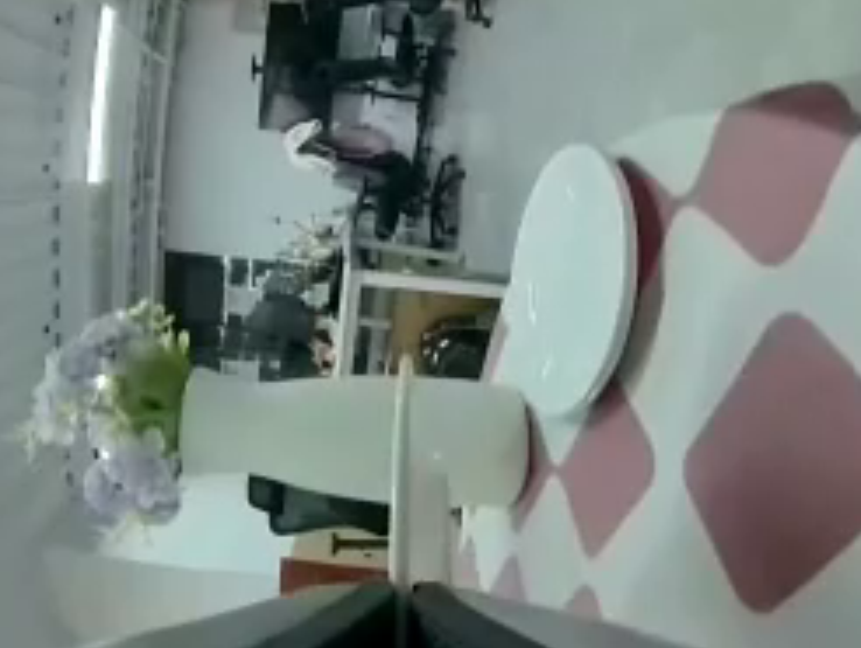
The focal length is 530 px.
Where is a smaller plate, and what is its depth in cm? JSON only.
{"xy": [568, 278], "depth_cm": 28.0}
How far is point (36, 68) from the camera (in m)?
2.84
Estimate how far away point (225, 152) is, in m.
4.62
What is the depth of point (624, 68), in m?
1.49
